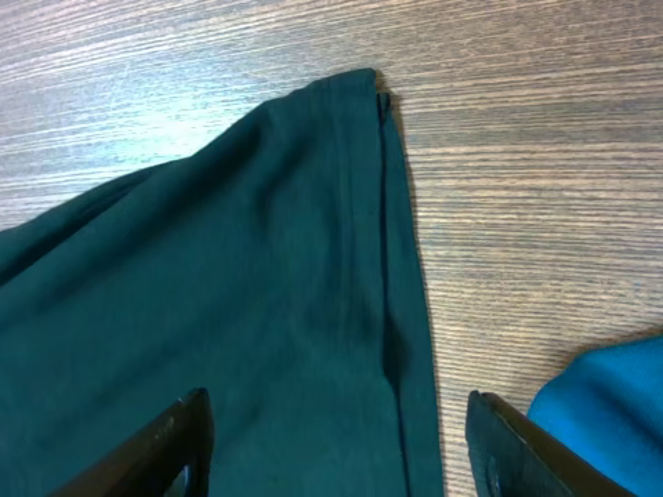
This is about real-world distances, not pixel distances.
Between the spot at 11,170 and the spot at 18,436, the distance is 16.6 cm.
Of the spot at 224,300 and the spot at 631,472, the one sitting further away is the spot at 224,300.
Of the two, the spot at 477,383 and the spot at 18,436, the one nearest the camera is the spot at 477,383.
Seen from the camera, the spot at 594,188 lies at a depth of 15.2 cm.
The depth of the spot at 11,170 is 27.4 cm.
Measured from the camera, the spot at 76,449 is 26.8 cm away.
